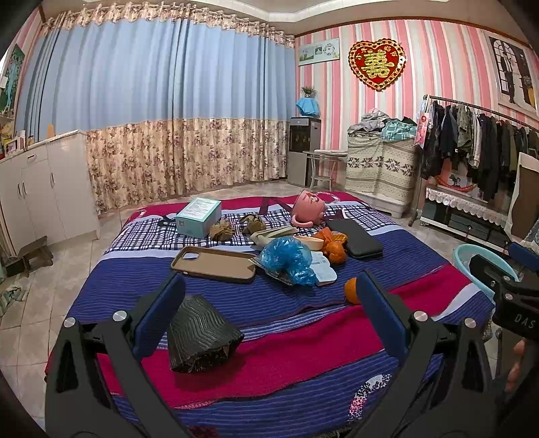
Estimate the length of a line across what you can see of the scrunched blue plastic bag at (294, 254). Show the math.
Physical size ≈ 5.5 cm
Opposite edges: (286, 274), (301, 241)
Apparent size = √((301 − 286)² + (274 − 241)²) = 36 px
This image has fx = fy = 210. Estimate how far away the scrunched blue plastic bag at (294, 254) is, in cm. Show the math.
Depth = focal length × physical size ÷ apparent size = 210 × 5.5 ÷ 36 = 32.1 cm
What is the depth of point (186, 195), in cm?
247.6
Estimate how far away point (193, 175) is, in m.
2.47
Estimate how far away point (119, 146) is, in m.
1.74
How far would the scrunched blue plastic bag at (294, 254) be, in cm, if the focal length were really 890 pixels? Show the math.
Depth = focal length × physical size ÷ apparent size = 890 × 5.5 ÷ 36 = 136.0 cm
